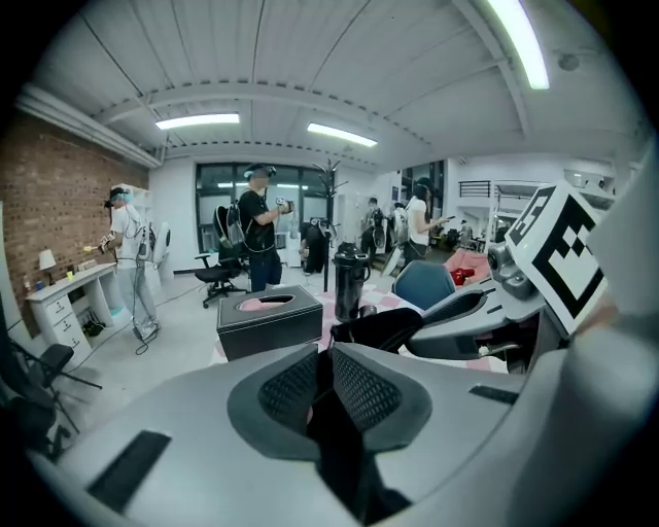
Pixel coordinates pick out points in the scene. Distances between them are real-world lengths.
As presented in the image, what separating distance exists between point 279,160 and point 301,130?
111.6 cm

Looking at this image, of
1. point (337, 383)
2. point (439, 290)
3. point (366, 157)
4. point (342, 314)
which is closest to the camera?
point (337, 383)

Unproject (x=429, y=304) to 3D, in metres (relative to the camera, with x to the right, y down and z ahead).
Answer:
(0.689, 0.259, 0.931)

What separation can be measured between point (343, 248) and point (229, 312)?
29.7 centimetres

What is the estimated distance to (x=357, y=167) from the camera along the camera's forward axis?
3800 millimetres

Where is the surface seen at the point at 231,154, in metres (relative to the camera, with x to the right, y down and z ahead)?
(-2.165, -2.492, 2.724)

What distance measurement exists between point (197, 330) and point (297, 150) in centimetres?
404.3

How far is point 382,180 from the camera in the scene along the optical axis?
4.158 metres

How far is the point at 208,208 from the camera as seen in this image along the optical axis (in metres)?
3.046

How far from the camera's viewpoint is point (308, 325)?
1.054ft

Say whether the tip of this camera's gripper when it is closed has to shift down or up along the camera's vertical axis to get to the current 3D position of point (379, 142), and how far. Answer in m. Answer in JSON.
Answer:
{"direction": "up", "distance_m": 2.561}

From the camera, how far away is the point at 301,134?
2542mm

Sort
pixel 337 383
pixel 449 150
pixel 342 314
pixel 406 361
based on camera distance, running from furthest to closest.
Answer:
pixel 449 150, pixel 342 314, pixel 337 383, pixel 406 361

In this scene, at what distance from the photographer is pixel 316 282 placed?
2808 millimetres

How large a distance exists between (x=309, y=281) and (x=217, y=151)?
352.1 centimetres

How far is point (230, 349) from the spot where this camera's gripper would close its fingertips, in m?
0.245

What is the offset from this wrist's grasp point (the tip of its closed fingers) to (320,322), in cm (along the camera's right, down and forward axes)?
(-2.4, 7.4, 22.8)

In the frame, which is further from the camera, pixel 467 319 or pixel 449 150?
pixel 449 150

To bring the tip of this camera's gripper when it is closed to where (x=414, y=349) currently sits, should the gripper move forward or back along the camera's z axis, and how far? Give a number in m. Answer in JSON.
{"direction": "forward", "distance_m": 0.021}

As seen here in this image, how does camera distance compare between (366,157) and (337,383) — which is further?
(366,157)

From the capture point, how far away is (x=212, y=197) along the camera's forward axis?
3.027m

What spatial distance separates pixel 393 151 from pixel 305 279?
3.393 m

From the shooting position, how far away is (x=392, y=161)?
10.904 feet

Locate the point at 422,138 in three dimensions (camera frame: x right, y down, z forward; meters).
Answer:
(1.765, -2.384, 2.158)

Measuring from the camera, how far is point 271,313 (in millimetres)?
284

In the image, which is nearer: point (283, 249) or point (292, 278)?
point (292, 278)

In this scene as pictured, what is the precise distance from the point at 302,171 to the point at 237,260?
9.867ft
